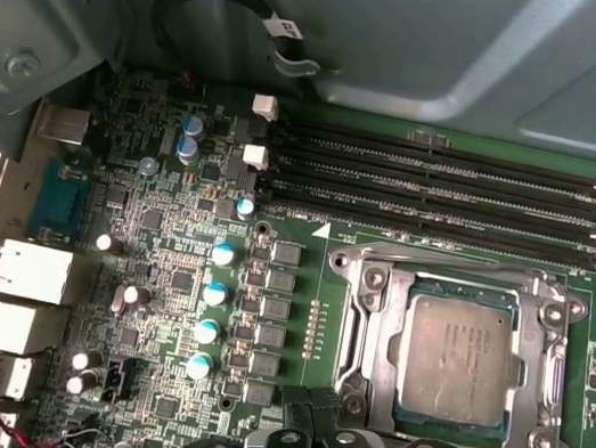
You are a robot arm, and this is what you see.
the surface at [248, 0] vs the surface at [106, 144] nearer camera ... The surface at [248, 0]
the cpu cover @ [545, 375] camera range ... 17.1 centimetres
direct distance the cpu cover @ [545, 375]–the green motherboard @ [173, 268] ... 14.5 centimetres
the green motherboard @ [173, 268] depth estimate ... 17.1 centimetres
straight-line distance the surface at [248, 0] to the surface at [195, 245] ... 8.9 centimetres
